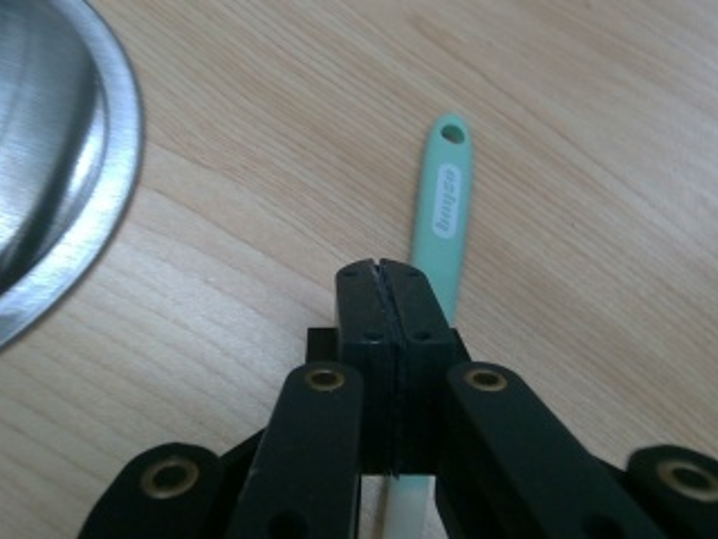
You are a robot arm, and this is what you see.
[INFO] point (409,84) camera distance (meters): 0.162
[INFO] sensor-to-point (178,23) distance (meters): 0.154
[INFO] closer to camera (point (609,61) vs point (84,331)): point (84,331)
[INFO] farther one between point (429,412) and point (225,295): point (225,295)
[INFO] point (10,201) distance to camera (meters): 0.120
[INFO] line length point (178,23) to point (609,61) (meters): 0.154
